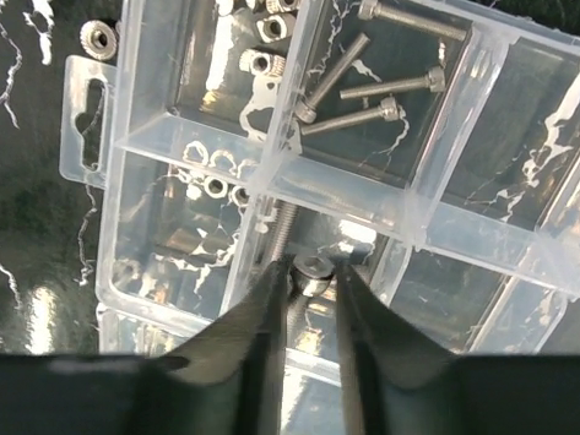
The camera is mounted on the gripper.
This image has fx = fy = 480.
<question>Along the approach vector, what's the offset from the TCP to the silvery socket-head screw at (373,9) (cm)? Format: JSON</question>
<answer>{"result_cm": 6.8}</answer>
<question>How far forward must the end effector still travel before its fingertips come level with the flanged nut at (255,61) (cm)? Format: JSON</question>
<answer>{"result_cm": 6.7}</answer>
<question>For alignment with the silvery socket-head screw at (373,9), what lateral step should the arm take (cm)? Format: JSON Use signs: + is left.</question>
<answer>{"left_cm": -2.0}</answer>
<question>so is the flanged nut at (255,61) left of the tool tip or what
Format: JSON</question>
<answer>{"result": true}</answer>
